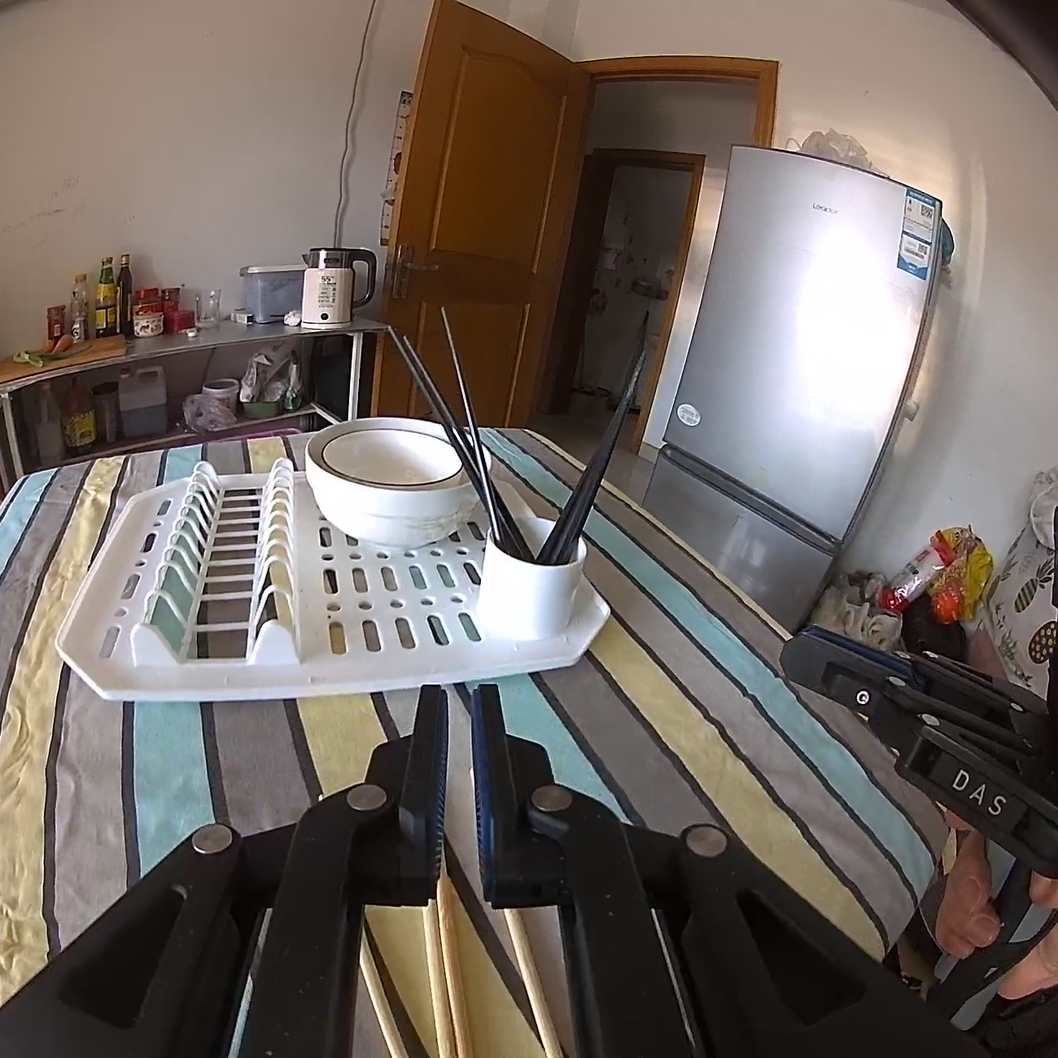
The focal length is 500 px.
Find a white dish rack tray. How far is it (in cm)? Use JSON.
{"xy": [219, 589], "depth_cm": 34.0}
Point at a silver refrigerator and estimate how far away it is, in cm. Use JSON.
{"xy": [811, 321], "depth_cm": 71.0}
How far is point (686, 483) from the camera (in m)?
1.06
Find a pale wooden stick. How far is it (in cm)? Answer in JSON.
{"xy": [526, 964], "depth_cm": 16.8}
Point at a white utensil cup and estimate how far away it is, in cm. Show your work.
Position in the image: (526, 601)
Opposite edges: (482, 582), (575, 592)
Span in the image = sqrt((575 - 482)**2 + (592 - 582)**2) = 94 px
Physical span ~ 6.3 cm
Depth = focal length * physical span / span in the image = 500 * 6.3 / 94 = 33.5 cm
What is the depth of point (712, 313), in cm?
87.7
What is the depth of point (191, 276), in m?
1.22
